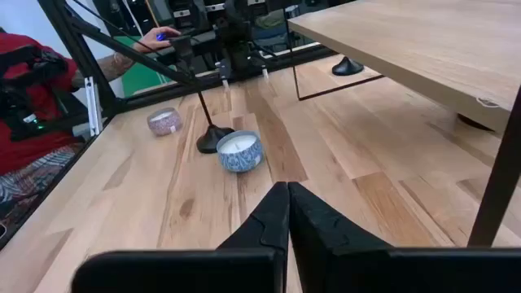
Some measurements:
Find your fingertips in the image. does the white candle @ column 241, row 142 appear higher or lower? Higher.
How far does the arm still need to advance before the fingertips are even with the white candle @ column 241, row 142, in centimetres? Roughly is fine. 25 cm.
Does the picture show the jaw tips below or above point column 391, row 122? Below.
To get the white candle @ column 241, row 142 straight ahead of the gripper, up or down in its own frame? Down.
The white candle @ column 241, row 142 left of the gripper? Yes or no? Yes.
